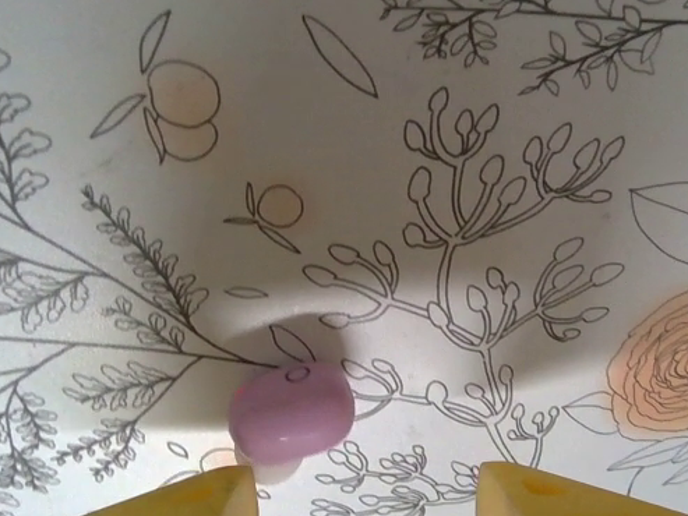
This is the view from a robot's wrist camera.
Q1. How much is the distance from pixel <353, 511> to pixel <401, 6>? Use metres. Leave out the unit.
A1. 0.098

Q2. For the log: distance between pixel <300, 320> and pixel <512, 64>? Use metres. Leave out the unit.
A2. 0.051

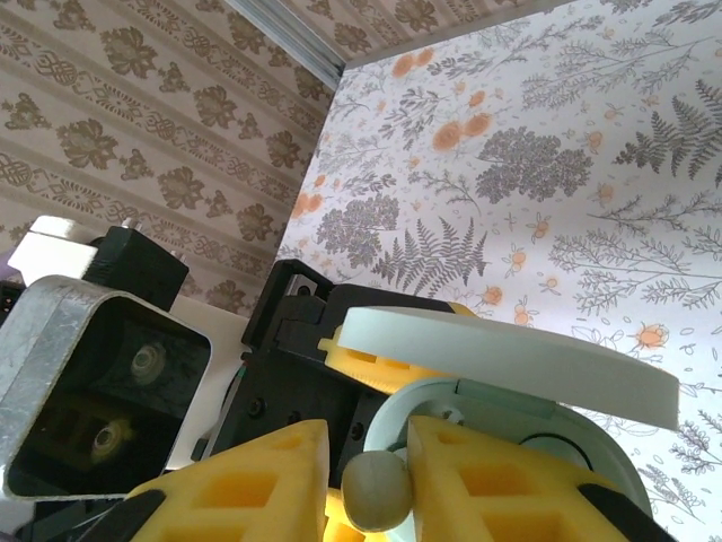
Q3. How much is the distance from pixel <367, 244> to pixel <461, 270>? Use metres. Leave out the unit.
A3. 0.154

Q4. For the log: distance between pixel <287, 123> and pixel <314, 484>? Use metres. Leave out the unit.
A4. 0.785

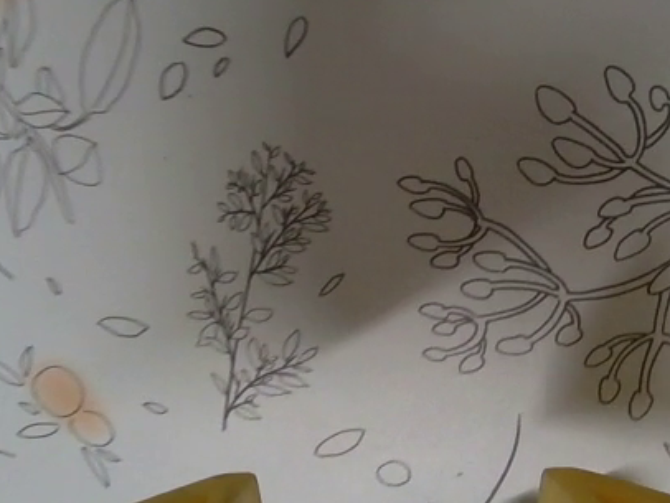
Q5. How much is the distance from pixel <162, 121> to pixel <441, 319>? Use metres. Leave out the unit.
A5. 0.054

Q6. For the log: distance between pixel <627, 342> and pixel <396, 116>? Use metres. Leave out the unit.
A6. 0.049

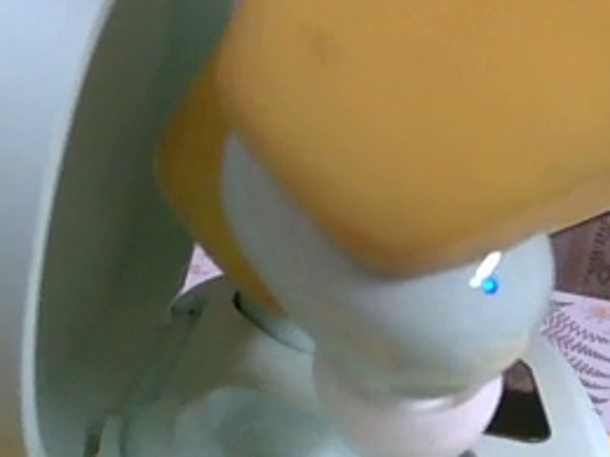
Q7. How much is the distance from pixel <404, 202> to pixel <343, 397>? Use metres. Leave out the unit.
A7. 0.025

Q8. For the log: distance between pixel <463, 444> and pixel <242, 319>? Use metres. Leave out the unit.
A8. 0.022

